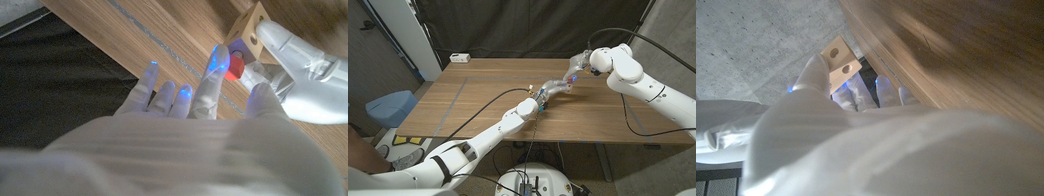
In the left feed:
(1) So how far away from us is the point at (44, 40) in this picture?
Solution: Around 20.2 inches.
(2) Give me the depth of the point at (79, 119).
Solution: Around 19.0 inches.
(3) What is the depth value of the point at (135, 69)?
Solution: Around 21.7 inches.
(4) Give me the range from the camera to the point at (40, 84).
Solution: Around 18.5 inches.
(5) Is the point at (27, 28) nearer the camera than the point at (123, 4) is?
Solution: Nope.
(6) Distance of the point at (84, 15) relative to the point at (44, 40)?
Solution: Around 7.6 inches.
